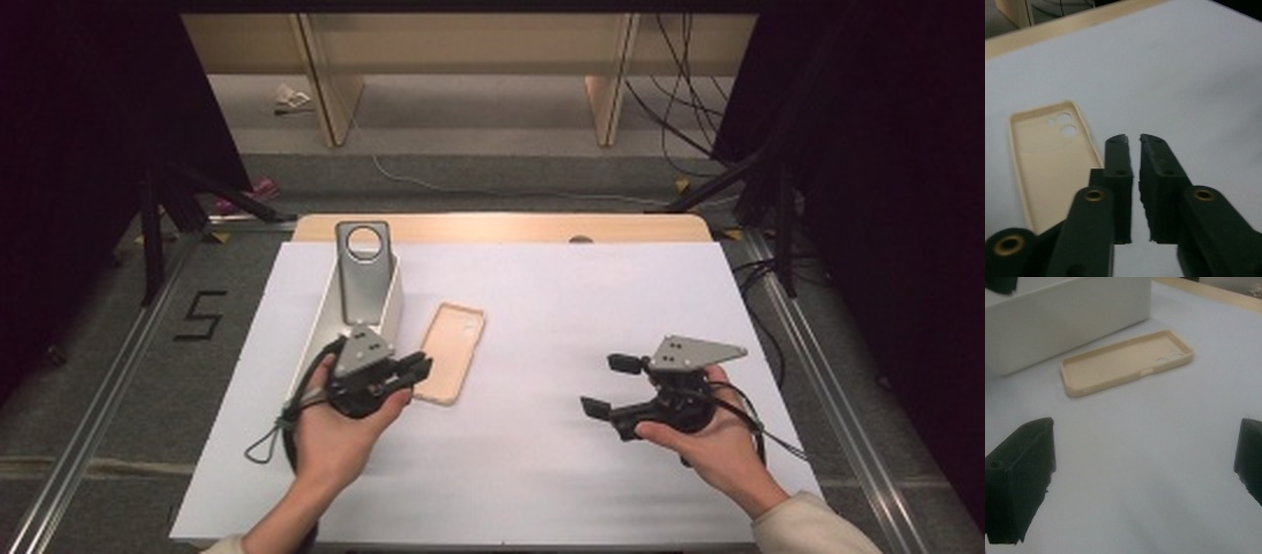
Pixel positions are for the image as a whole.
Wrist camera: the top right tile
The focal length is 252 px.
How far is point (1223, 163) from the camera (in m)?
0.27
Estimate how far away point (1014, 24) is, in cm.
184.5
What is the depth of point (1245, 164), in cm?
26.8
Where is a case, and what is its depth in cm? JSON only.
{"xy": [1047, 167], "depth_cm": 25.3}
